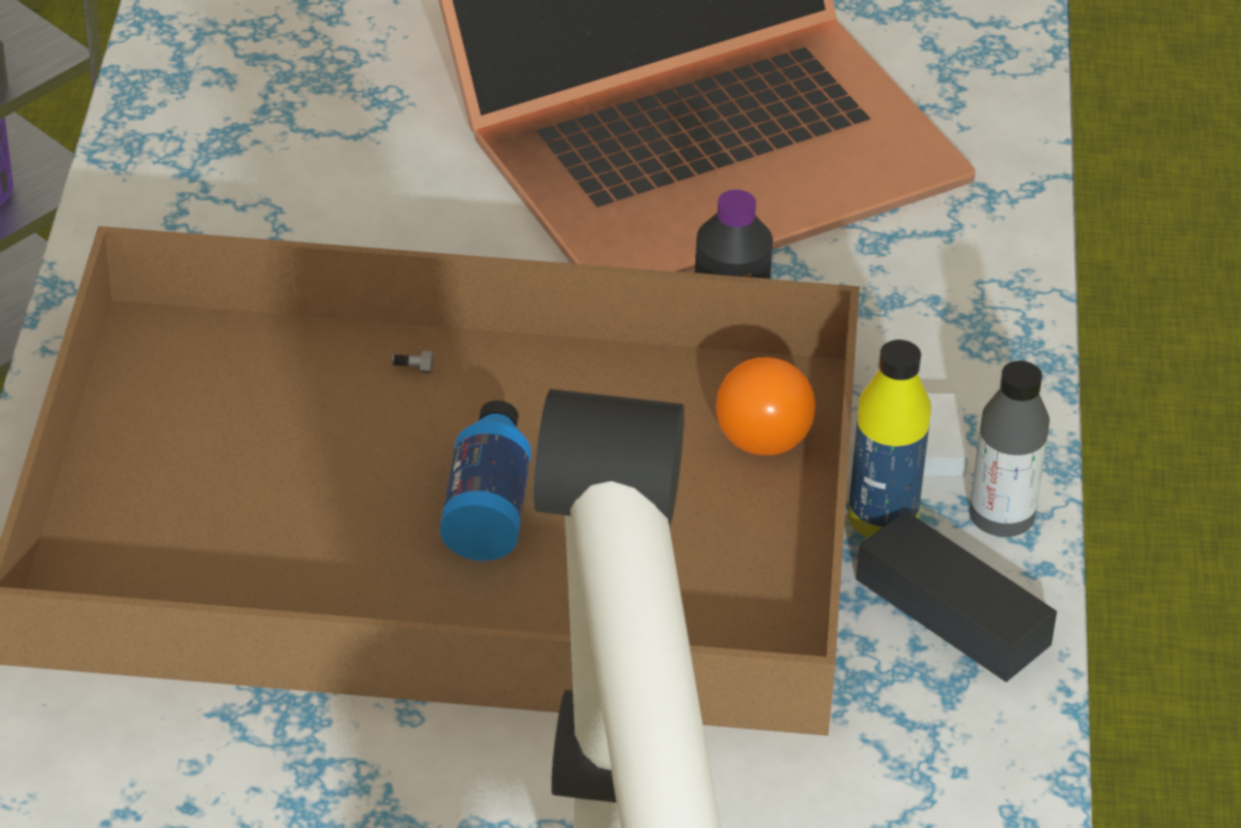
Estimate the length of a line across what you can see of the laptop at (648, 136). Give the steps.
Real span ≈ 39.7 cm
Endpoints: (475, 136), (944, 136)
Span in the image = 944 - 475 = 469 px
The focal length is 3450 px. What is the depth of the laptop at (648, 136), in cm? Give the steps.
Depth = focal length · real span / span in the image = 3450 · 39.7 / 469 = 292.0 cm
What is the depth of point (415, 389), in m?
2.697
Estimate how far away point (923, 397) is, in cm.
251.7
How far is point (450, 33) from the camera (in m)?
2.897
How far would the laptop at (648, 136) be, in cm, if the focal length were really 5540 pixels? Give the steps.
Depth = focal length · real span / span in the image = 5540 · 39.7 / 469 = 469.0 cm
